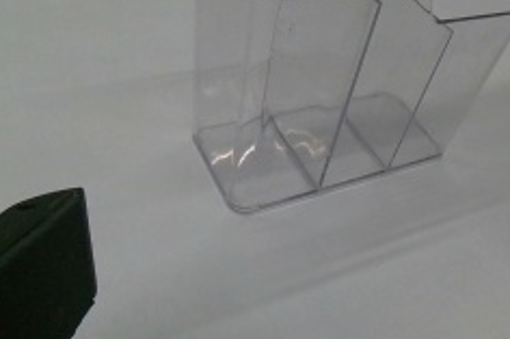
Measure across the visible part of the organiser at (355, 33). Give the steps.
Actual size ≈ 12.9 cm
Opposite edges: (195, 76), (485, 76)
Apparent size = 485 - 195 = 290 px
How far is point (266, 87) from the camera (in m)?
0.158
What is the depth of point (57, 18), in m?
0.279
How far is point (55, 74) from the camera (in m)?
0.246
